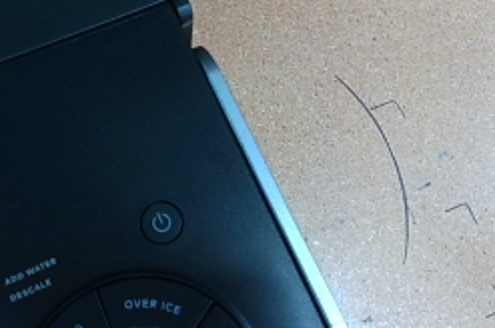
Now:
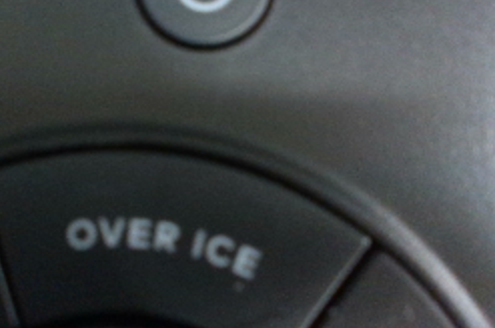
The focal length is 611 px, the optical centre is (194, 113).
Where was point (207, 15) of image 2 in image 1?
[162, 233]
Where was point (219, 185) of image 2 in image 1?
[168, 287]
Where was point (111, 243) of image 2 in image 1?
[137, 306]
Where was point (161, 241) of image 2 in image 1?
[152, 305]
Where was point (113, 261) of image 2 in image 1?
[138, 312]
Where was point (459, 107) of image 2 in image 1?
[240, 258]
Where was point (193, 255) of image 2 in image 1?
[161, 309]
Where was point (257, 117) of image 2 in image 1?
[179, 264]
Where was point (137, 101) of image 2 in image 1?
[142, 261]
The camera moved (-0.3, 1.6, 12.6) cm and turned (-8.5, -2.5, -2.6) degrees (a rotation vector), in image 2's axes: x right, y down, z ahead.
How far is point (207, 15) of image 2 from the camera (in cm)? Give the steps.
Match in image 1: (162, 233)
Lens distortion: small
Corrected for the turn = (162, 233) rotated by (8.5, 2.5, 2.6) degrees = (186, 140)
Shift in y = 140 - 15 = 125 px
Pixels from centre = 140 - 113 = 27 px
Depth = (focal length * move down - pixels from centre * move ahead) / shift = (611 * 1.6 - 27 * 12.6) / 125 = (977.6 - 340.2) / 125 = 637.4 / 125 = 5.1 cm
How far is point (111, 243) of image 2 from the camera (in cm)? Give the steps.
Match in image 1: (137, 306)
Lens distortion: small
Corrected for the turn = (137, 306) rotated by (8.5, 2.5, 2.6) degrees = (159, 208)
Shift in x = 159 - 111 = 48 px
Pixels from centre = 159 - 194 = -35 px
Depth = (focal length * move right - pixels from centre * move ahead) / shift = (611 * (-0.3) - (-35) * 12.6) / 48 = (-183.3 - (-441)) / 48 = 257.7 / 48 = 5.4 cm
